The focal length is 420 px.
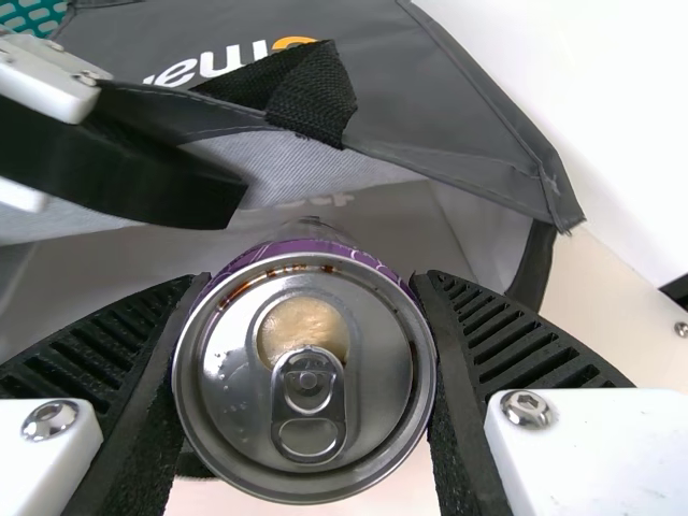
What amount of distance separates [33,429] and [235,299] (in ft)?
0.127

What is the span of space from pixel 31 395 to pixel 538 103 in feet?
1.343

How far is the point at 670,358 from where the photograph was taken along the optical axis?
1.209ft

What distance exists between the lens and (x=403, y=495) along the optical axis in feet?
1.072

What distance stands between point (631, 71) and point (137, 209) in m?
0.335

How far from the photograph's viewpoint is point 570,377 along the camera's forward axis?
74 millimetres

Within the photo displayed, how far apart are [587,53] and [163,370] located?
36.2cm

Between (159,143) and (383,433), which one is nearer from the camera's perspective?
(383,433)

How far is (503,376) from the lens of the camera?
7.7 centimetres

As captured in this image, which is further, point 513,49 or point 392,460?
point 513,49

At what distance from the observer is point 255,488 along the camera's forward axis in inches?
3.46

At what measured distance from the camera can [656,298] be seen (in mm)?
391

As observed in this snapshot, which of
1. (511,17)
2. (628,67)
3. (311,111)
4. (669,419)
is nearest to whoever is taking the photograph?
(669,419)

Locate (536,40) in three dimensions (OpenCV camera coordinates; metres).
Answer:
(0.155, -0.175, 0.336)

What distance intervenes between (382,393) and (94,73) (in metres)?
0.145

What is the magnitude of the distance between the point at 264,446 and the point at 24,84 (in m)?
0.114

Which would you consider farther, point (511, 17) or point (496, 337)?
point (511, 17)

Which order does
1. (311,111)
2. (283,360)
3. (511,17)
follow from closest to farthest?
(283,360) → (311,111) → (511,17)

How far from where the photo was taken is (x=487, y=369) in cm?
8.0

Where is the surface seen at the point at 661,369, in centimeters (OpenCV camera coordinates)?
(27.7, 9.8, 36.5)

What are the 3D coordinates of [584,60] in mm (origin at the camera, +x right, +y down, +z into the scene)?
(182, -150, 318)

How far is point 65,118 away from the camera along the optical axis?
0.120 metres

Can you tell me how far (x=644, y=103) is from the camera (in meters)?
0.303
